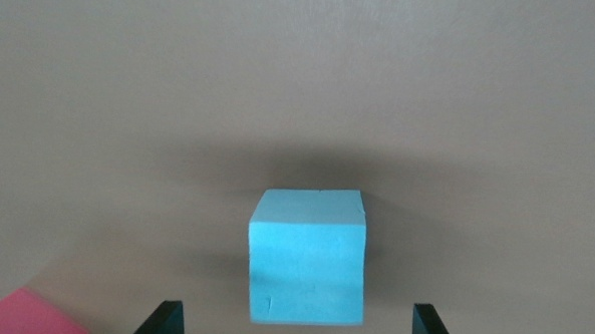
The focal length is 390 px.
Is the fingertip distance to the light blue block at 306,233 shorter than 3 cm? no
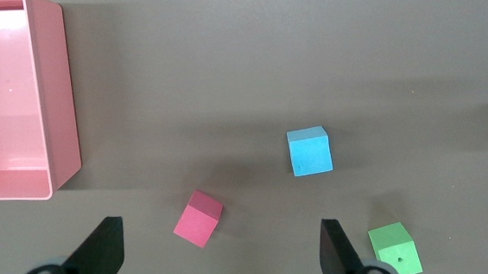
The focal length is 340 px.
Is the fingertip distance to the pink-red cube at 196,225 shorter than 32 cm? no
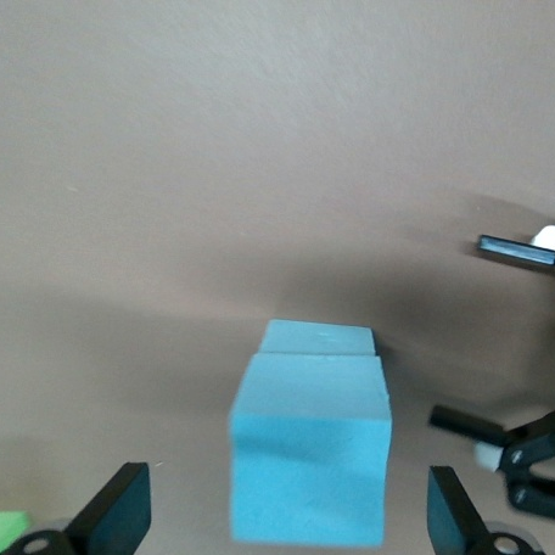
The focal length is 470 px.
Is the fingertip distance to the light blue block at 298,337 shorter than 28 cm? yes
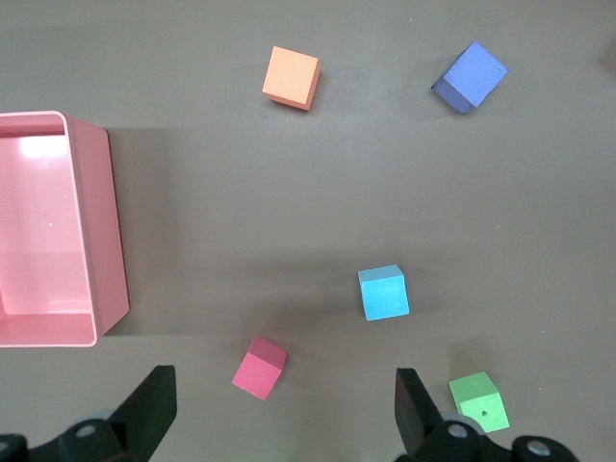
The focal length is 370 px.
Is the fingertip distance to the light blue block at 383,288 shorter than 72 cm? yes
